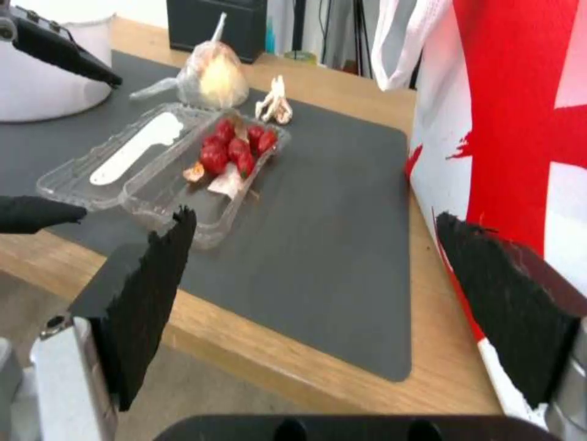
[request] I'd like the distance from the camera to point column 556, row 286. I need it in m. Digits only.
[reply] 0.082
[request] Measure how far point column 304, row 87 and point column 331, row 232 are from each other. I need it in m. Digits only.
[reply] 0.380
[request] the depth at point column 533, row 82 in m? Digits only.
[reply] 0.157
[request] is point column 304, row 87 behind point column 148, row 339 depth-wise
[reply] Yes.
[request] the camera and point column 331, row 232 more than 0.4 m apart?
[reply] No.
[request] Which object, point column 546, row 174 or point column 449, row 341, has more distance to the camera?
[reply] point column 449, row 341
